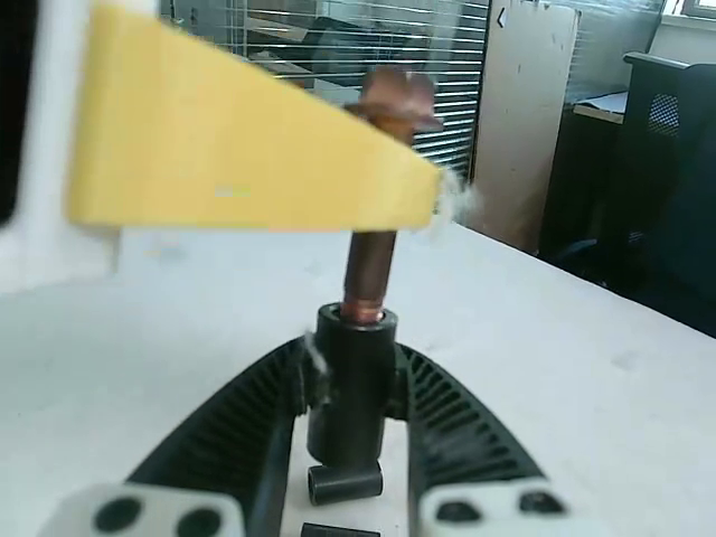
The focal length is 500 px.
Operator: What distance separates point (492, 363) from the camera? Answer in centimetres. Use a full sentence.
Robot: The camera is separated from point (492, 363) by 37.2 centimeters.
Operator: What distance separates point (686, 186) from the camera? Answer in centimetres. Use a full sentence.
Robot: The camera is separated from point (686, 186) by 55.3 centimeters.
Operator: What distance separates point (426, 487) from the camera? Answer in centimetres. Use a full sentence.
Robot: The camera is separated from point (426, 487) by 8.4 centimeters.
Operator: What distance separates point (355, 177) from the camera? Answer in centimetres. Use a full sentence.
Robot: The camera is separated from point (355, 177) by 9.2 centimeters.
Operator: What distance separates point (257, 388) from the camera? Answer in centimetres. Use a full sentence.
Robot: The camera is separated from point (257, 388) by 11.2 centimeters.
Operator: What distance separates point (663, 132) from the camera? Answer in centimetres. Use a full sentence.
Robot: The camera is separated from point (663, 132) by 59.2 centimeters.
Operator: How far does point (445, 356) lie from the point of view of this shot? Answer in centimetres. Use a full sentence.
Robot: Seen from the camera, point (445, 356) lies at a depth of 37.3 centimeters.
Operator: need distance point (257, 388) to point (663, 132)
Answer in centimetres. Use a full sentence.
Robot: The straight-line distance between point (257, 388) and point (663, 132) is 63.5 centimeters.
